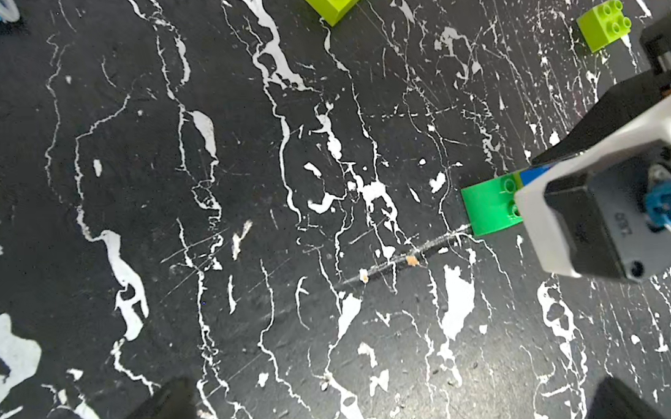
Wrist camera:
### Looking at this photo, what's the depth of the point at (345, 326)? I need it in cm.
25.0

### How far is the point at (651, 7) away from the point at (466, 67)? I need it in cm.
23.6

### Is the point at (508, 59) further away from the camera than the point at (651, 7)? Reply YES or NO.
NO

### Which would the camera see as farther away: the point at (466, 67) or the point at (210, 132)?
point at (466, 67)

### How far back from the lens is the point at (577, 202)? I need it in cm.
10.9

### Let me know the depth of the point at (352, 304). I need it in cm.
25.2

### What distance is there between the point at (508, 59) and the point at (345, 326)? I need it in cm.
22.3

